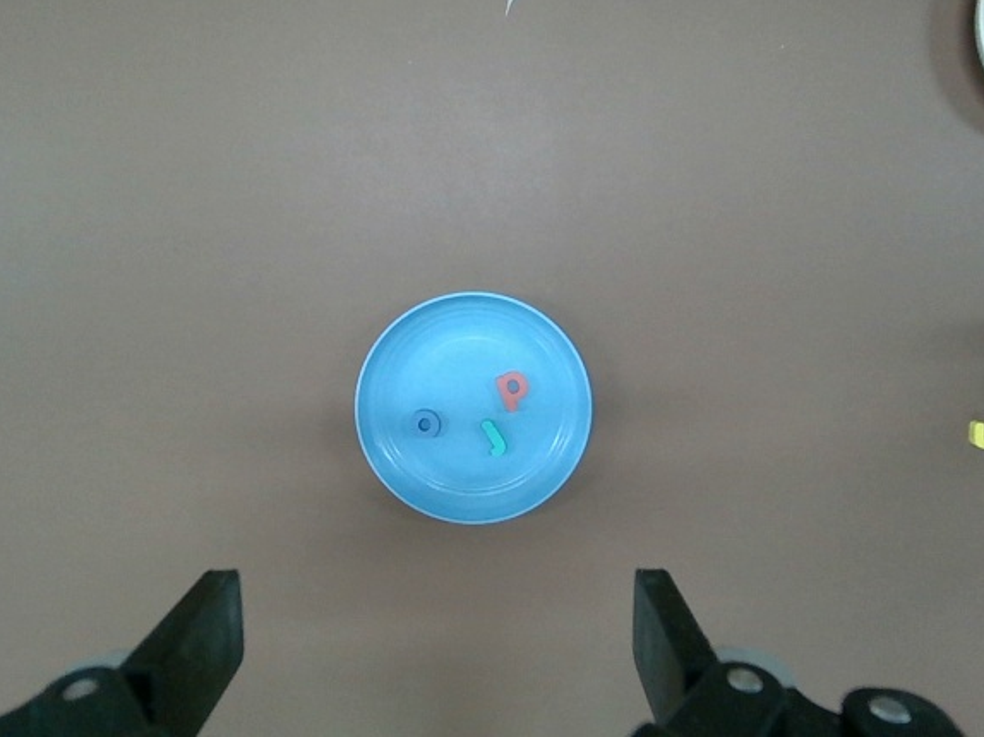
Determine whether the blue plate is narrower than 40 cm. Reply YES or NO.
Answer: YES.
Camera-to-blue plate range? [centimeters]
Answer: 57.2 cm.
